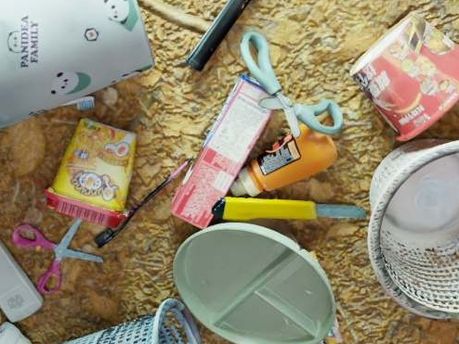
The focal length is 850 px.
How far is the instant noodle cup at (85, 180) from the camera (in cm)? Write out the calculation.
Edges: (109, 125), (81, 219)
Actual size across the view ≈ 12.9 cm
Apparent size = √((109 - 81)² + (219 - 125)²) = 98 px
Depth = focal length · actual size / apparent size = 850 · 12.9 / 98 = 111.9 cm
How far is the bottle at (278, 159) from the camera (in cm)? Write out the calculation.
Edges: (238, 196), (324, 134)
Actual size across the view ≈ 14.2 cm
Apparent size = √((324 - 238)² + (196 - 134)²) = 106 px
Depth = focal length · actual size / apparent size = 850 · 14.2 / 106 = 113.9 cm
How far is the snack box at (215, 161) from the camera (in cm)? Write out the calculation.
Edges: (260, 86), (185, 221)
Actual size across the view ≈ 20.6 cm
Apparent size = √((260 - 185)² + (221 - 86)²) = 154 px
Depth = focal length · actual size / apparent size = 850 · 20.6 / 154 = 113.7 cm
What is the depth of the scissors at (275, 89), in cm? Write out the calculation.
Edges: (240, 41), (338, 131)
Actual size across the view ≈ 17.0 cm
Apparent size = √((338 - 240)² + (131 - 41)²) = 133 px
Depth = focal length · actual size / apparent size = 850 · 17.0 / 133 = 108.6 cm
